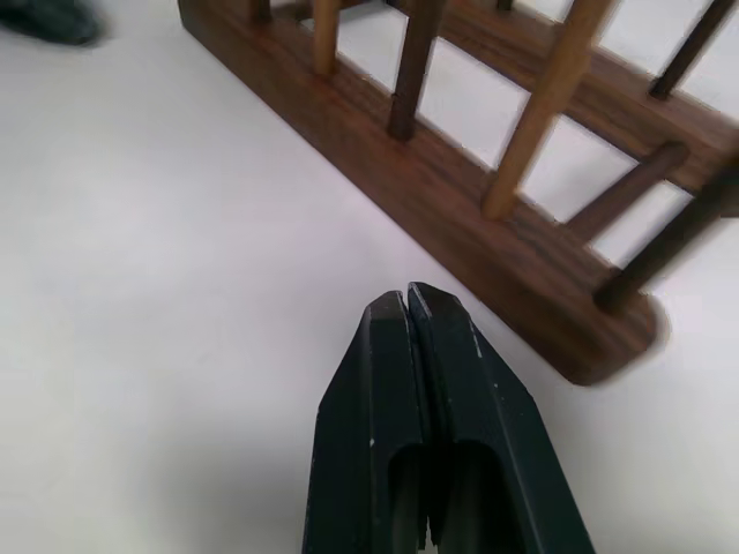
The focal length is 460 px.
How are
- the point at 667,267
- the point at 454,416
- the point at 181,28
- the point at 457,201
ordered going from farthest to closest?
the point at 181,28 → the point at 457,201 → the point at 667,267 → the point at 454,416

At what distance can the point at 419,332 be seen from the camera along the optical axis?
0.256 ft

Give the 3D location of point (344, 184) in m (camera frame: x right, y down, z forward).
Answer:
(-0.007, -0.033, 0.164)

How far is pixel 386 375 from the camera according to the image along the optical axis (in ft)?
0.216

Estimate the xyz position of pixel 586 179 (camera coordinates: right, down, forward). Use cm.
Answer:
(8.8, -3.8, 17.9)

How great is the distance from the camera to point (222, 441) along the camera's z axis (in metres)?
0.106

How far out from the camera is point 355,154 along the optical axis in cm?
15.3

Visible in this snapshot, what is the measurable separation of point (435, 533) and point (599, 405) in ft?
0.254

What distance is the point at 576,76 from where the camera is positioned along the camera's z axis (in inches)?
3.92

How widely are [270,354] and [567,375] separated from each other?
80 millimetres

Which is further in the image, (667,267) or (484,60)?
(484,60)

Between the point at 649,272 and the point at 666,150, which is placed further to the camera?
the point at 666,150

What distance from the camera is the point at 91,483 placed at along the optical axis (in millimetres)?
99

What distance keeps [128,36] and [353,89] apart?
0.116 metres

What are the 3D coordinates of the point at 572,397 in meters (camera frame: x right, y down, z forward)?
(0.057, 0.033, 0.123)

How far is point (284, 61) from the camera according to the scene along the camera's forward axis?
0.535 feet

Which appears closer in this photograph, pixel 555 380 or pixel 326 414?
pixel 326 414

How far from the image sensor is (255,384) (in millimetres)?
116

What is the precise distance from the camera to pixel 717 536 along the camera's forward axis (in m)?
0.105

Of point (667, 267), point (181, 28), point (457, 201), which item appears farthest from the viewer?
point (181, 28)

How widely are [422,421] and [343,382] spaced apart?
0.51 inches

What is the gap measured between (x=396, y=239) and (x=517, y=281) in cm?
4.5
